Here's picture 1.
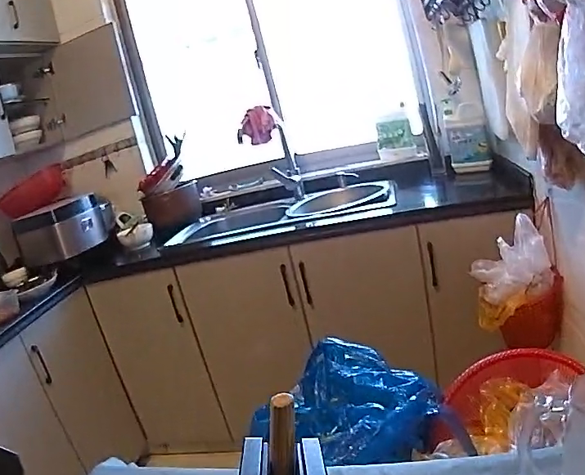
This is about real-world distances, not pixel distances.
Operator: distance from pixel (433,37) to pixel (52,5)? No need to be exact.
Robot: about 1.6 metres
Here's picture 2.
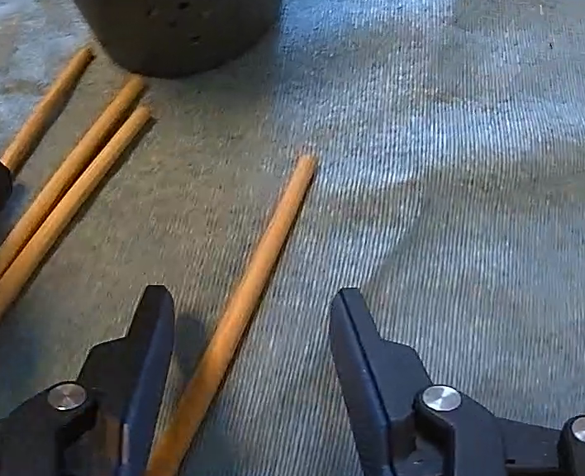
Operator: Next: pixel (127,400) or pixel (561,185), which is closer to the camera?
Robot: pixel (127,400)
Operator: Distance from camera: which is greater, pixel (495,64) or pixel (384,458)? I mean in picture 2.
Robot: pixel (495,64)
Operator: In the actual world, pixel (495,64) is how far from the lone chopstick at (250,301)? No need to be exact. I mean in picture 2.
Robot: about 0.1 metres
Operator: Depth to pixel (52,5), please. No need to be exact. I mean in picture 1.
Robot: about 1.9 metres
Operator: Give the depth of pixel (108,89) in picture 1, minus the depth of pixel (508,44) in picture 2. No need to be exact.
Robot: 1.8 metres
